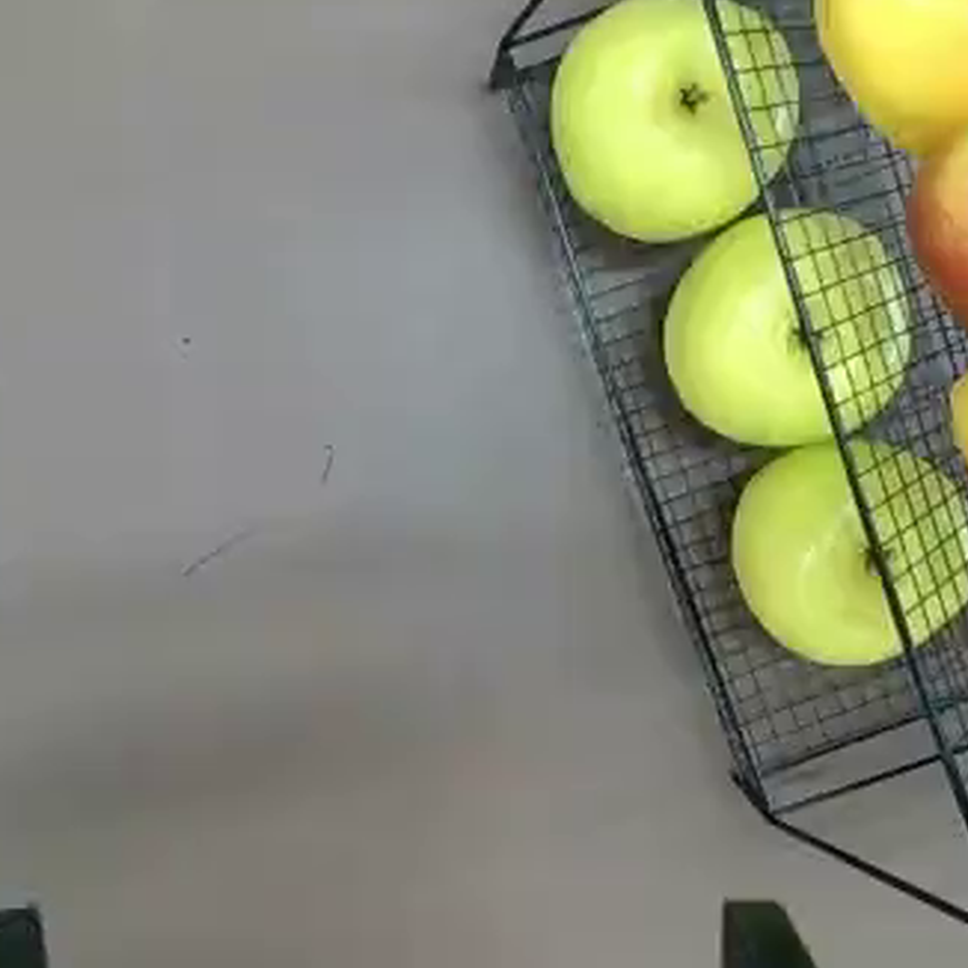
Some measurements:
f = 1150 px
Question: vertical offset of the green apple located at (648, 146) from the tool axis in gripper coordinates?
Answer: up: 171 mm

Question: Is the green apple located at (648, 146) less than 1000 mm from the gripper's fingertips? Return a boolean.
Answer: true

